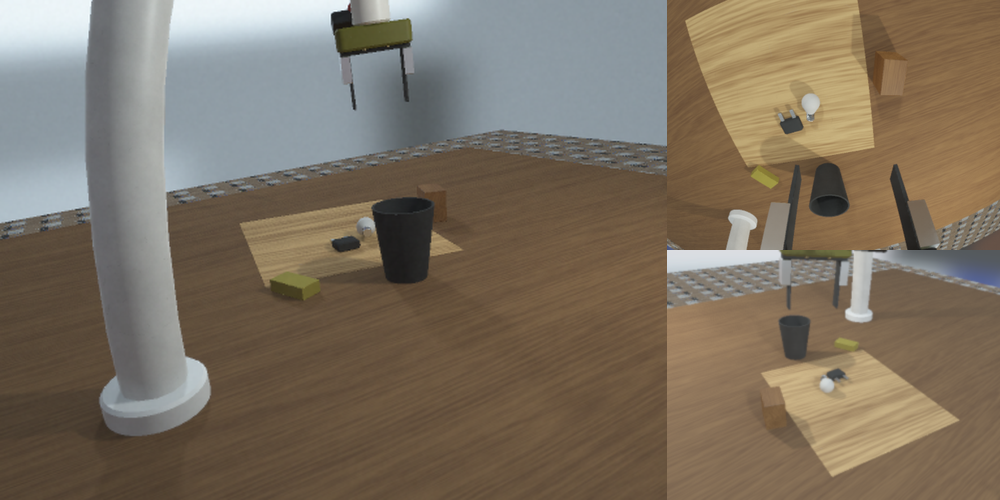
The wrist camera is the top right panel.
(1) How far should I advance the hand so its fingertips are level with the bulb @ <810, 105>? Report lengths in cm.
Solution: 16.2 cm more.
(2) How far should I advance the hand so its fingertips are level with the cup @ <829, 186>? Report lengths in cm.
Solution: 12.2 cm more.
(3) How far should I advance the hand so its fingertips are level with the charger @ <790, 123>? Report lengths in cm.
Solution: 17.6 cm more.
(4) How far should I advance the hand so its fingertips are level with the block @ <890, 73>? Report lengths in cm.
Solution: 14.5 cm more.
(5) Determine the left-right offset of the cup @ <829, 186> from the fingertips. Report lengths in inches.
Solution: 0.9 in to the left or so.
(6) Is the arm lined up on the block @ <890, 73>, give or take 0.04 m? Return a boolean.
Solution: False
